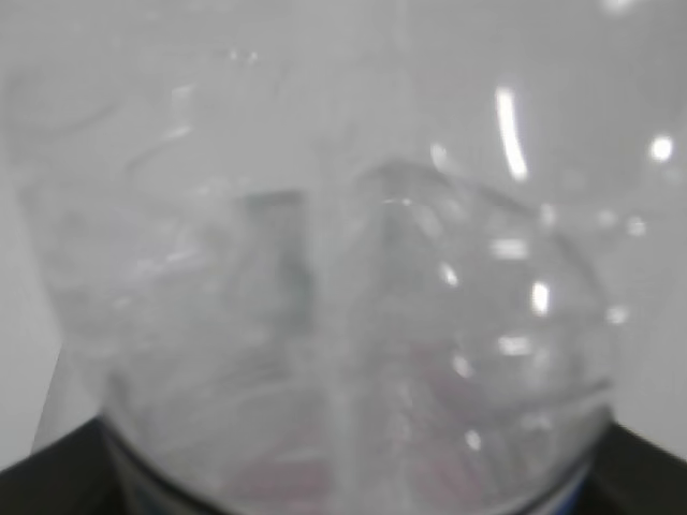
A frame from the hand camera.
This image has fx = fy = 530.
Tell me the distance from the camera to point (20, 285).
(A) 397 millimetres
(B) 185 millimetres
-> A
I'd like the distance from the camera to point (27, 35).
(A) 674 millimetres
(B) 387 millimetres
-> B
Measure point (28, 284) to point (647, 366), straight line.
(A) 164 millimetres
(B) 665 millimetres
(C) 262 millimetres
(D) 417 millimetres
-> D
From the camera's viewpoint, is point (647, 366) closer in than point (28, 284)?
(A) No
(B) Yes
-> B
Give the depth of point (14, 410) relative to the camera.
(A) 382 millimetres
(B) 212 millimetres
-> A
